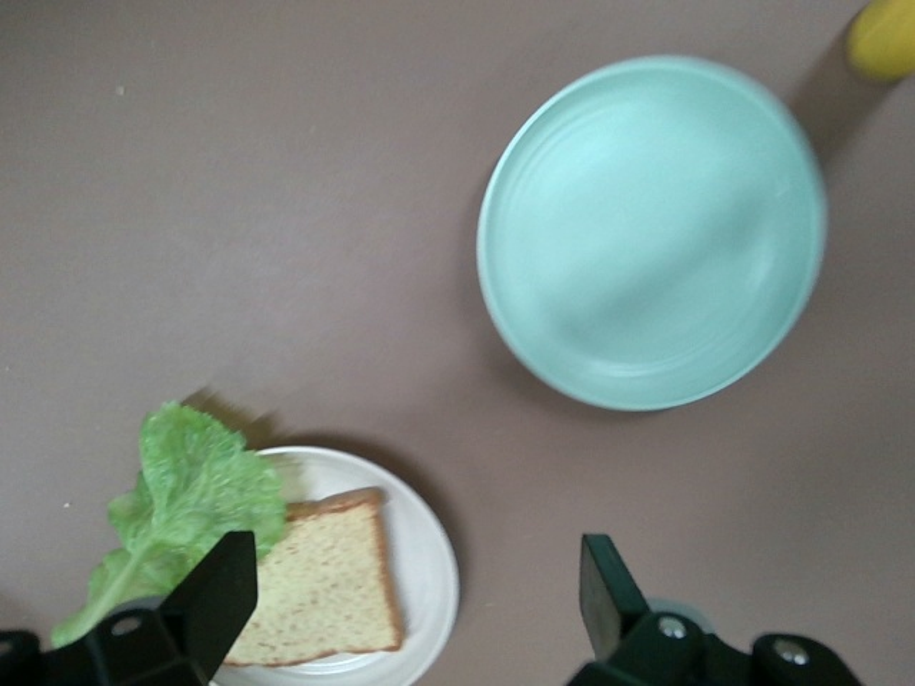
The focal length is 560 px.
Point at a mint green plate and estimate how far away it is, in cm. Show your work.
Position in the image: (652, 217)
Edges: (533, 115), (770, 351)
Size in pixels = sqrt((770 - 533)^2 + (351 - 115)^2) = 334 px
Physical size: about 19.8 cm
Distance = focal length * physical size / size in pixels = 560 * 19.8 / 334 = 33.2 cm
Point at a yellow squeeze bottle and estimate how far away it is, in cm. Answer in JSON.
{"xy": [881, 36], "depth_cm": 30.2}
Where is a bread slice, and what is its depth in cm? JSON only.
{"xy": [325, 585], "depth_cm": 36.1}
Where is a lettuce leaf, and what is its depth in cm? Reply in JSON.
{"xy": [205, 486], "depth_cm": 33.2}
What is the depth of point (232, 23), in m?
0.317
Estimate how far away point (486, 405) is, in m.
0.362
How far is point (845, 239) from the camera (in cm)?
34.4
